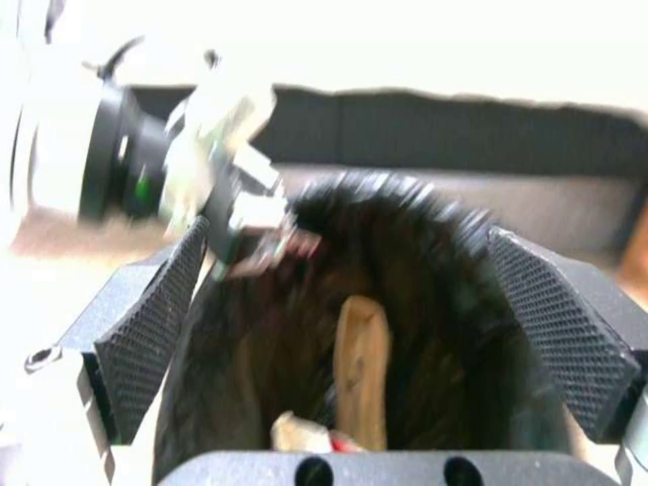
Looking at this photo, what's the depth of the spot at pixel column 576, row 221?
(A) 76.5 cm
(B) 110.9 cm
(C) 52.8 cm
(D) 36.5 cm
(A)
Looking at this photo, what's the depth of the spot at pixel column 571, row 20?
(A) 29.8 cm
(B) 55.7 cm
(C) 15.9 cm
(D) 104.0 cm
(B)
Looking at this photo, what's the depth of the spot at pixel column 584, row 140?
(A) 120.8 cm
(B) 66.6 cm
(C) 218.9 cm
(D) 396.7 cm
(B)
